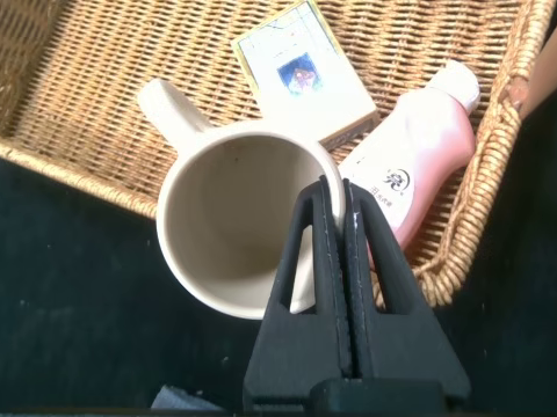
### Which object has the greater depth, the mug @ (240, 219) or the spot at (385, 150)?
the spot at (385, 150)

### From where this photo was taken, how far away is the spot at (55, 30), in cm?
~34.5 cm

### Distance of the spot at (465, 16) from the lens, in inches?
~8.1 in

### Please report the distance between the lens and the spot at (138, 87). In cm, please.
~29.2 cm

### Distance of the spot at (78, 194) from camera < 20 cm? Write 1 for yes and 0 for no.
0

